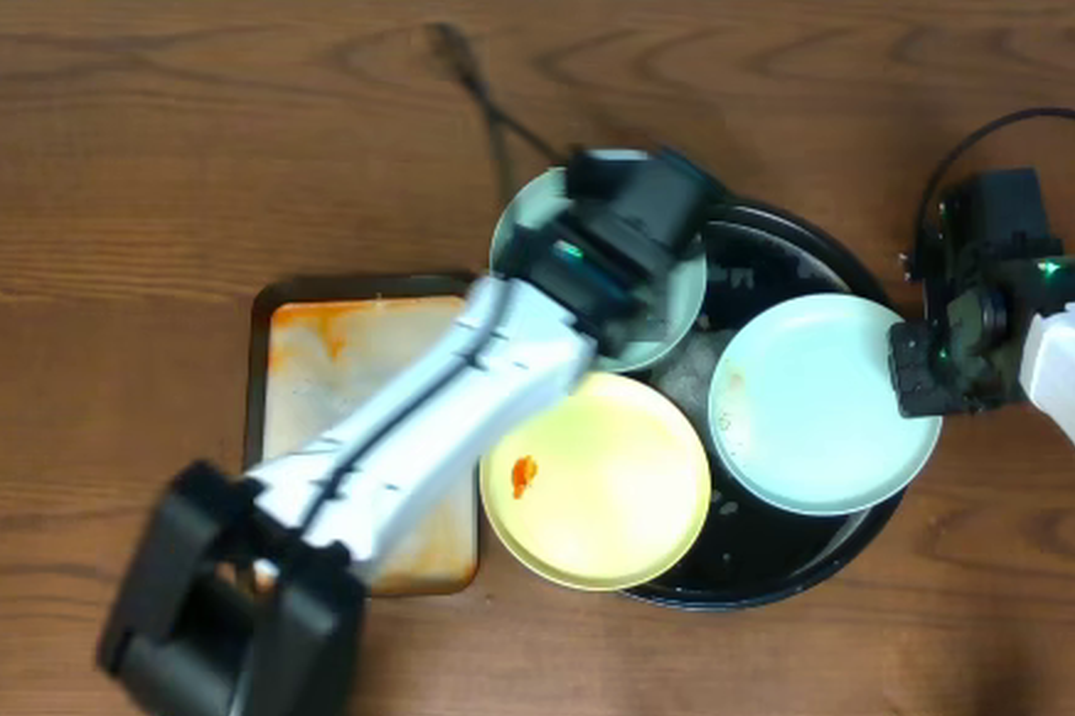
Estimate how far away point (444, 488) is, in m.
0.512
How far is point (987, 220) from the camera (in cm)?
67.7
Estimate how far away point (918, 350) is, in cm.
79.1
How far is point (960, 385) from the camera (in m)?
0.751
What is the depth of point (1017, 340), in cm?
60.8
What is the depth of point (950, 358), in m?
0.737
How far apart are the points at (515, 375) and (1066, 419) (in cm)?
28.7
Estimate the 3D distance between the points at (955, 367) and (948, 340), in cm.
1.9
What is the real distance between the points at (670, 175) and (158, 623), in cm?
34.5
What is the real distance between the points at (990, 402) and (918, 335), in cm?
6.6
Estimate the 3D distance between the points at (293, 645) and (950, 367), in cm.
48.8
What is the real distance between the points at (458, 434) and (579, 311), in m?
0.098
